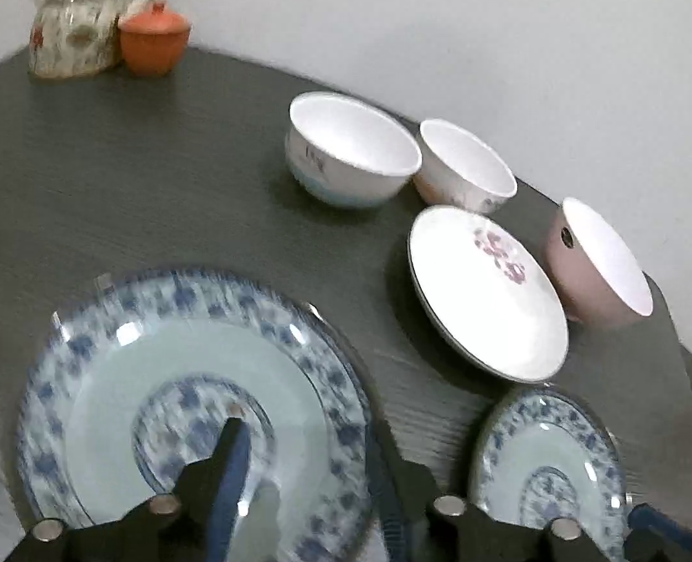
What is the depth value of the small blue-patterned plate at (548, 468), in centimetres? 25.0
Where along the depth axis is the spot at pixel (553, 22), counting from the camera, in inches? 14.8
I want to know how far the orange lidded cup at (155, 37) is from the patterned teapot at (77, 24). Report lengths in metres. 0.100
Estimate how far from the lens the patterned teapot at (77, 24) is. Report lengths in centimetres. 29.5
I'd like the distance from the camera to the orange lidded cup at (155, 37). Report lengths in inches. 13.0
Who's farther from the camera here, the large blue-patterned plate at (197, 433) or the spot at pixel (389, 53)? spot at pixel (389, 53)
